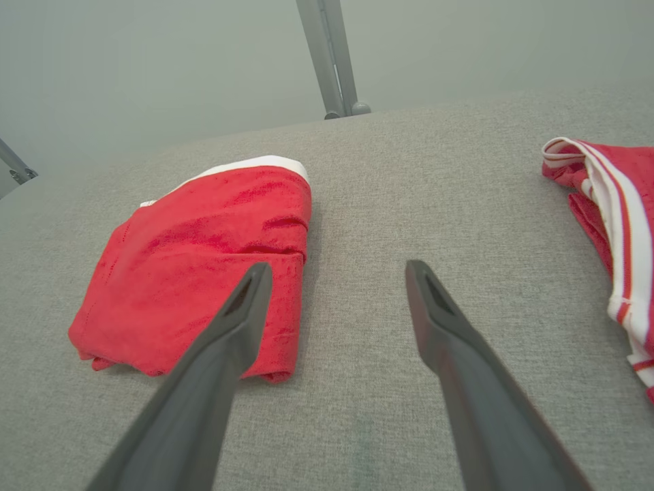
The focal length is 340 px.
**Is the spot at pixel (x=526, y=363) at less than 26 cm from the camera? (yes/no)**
Yes.

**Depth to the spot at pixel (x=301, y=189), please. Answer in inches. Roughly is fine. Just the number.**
10

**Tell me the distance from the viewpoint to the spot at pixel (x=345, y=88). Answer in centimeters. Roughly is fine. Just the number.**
69

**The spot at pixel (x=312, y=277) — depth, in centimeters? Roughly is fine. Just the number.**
24

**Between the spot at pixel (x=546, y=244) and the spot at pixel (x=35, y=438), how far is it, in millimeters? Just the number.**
366

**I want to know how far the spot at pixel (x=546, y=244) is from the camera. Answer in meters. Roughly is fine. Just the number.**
0.22

